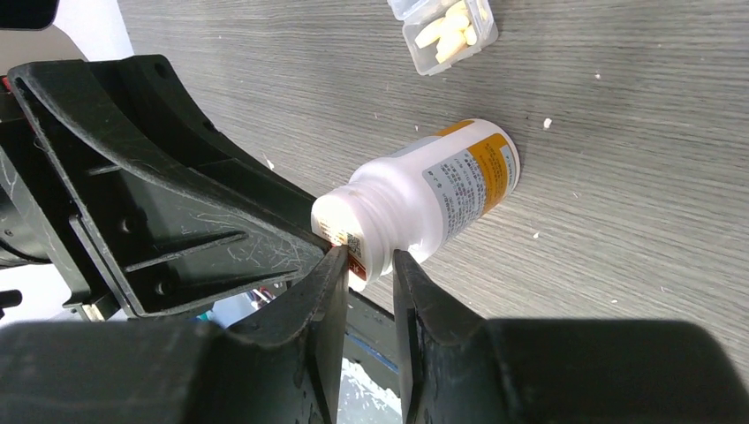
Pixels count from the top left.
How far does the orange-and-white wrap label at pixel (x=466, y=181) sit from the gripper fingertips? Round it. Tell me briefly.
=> The orange-and-white wrap label at pixel (x=466, y=181) is located 0.06 m from the end effector's fingertips.
